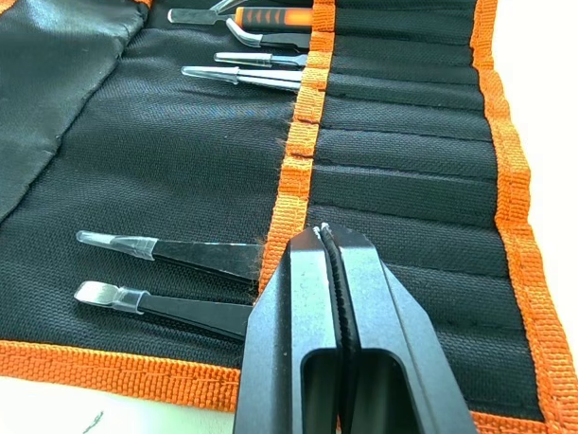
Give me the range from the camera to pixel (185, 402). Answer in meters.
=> 0.089
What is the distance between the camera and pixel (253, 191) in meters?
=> 0.118
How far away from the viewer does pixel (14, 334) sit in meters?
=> 0.096
